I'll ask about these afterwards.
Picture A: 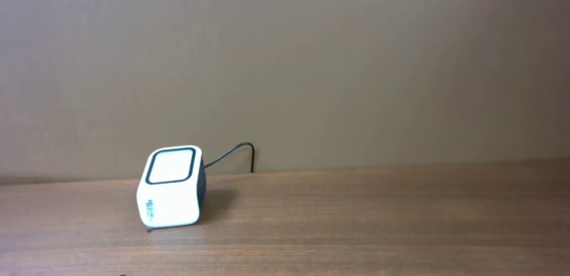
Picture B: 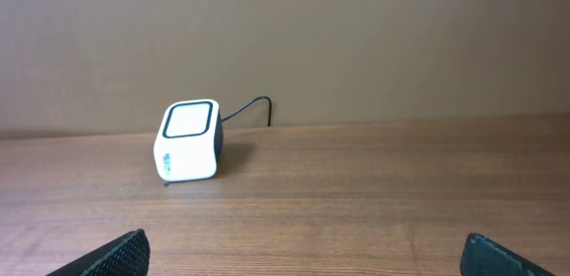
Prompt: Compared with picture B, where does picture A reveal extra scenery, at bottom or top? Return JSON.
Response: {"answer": "top"}

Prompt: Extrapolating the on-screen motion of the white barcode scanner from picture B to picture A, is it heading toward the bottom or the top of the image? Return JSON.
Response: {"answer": "the bottom"}

